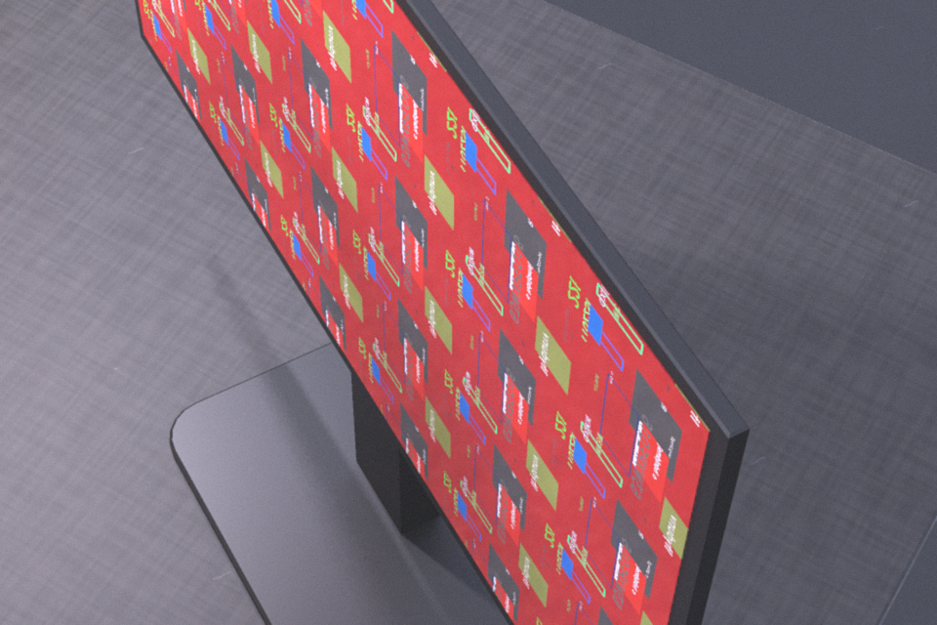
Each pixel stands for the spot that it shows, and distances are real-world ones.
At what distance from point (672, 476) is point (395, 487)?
0.43 metres

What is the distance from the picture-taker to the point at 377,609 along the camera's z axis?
3.635ft

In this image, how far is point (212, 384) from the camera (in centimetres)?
120.3

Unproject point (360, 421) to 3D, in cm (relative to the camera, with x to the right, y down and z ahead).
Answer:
(-6.0, 6.0, 111.2)

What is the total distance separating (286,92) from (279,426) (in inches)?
11.71

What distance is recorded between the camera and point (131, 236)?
4.152 feet

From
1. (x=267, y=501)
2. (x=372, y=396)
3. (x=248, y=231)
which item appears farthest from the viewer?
(x=248, y=231)

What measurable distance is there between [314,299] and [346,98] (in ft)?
0.72

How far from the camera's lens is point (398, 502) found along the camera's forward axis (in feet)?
3.64

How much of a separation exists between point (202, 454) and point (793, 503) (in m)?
0.34

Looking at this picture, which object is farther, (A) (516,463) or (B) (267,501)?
(B) (267,501)

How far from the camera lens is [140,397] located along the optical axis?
1.20 metres

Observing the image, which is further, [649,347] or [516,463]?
[516,463]

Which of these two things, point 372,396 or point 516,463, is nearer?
point 516,463

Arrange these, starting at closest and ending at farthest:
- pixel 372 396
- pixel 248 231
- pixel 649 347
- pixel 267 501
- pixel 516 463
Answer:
pixel 649 347
pixel 516 463
pixel 372 396
pixel 267 501
pixel 248 231

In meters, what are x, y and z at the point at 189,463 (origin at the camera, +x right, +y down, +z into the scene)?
(-0.161, 0.087, 1.160)

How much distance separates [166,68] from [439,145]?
1.387 feet

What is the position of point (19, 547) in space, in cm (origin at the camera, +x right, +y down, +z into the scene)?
(-25.5, 13.3, 113.8)

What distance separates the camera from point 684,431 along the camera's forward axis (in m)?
0.66

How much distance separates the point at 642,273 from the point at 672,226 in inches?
1.71

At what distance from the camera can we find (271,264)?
1255 millimetres

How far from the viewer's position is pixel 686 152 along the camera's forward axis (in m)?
1.31

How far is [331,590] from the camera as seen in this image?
1.11 m
